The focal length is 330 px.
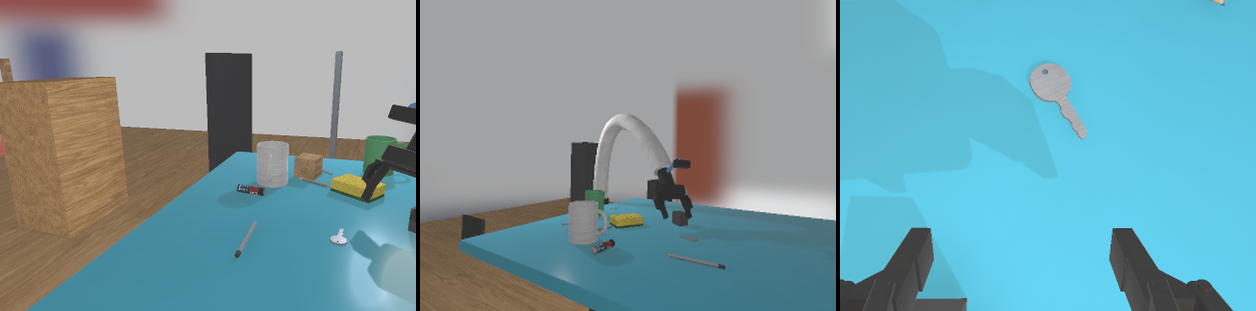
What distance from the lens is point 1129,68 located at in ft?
0.75

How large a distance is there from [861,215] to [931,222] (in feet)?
0.13

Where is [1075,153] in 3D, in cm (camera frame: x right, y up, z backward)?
(1.7, 0.1, -20.7)

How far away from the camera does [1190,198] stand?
0.692 feet

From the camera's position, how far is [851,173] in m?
0.18

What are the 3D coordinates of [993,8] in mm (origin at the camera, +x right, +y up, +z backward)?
(-38, 104, -225)

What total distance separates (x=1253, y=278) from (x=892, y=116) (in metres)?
0.23

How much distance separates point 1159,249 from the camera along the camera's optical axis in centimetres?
19.9

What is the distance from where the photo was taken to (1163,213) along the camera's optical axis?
8.09 inches

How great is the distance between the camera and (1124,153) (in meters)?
0.21

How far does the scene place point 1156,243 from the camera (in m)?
0.20

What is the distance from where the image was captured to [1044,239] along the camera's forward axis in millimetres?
190

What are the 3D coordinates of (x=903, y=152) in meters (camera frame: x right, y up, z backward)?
(-0.085, 0.002, -0.190)

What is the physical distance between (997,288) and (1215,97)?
18.9cm

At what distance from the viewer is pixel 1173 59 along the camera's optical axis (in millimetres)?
237
